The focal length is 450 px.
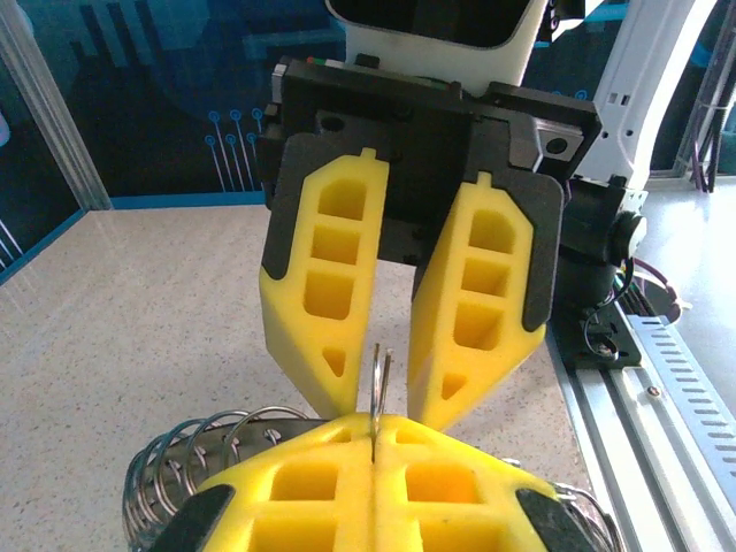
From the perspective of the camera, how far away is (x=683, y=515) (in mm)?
306

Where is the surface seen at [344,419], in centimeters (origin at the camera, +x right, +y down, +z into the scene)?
(-0.4, 2.8, 8.6)

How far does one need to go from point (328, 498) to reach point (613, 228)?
395mm

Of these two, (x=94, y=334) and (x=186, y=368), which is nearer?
(x=186, y=368)

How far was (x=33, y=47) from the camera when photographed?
2.214 feet

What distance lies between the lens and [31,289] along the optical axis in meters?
0.599

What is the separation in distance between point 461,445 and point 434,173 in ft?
0.274

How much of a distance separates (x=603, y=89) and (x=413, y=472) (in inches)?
15.76

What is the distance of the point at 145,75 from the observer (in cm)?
69.4

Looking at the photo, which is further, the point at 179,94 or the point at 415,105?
the point at 179,94

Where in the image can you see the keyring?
[380,374]

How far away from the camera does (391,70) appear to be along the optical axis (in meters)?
0.131

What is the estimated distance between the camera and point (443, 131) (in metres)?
0.121

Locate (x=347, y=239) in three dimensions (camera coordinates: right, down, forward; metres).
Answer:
(-0.005, -0.008, 0.106)

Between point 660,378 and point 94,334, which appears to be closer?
point 660,378

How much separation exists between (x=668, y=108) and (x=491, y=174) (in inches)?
27.95

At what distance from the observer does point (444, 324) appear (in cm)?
10.1

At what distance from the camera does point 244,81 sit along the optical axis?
0.687 meters
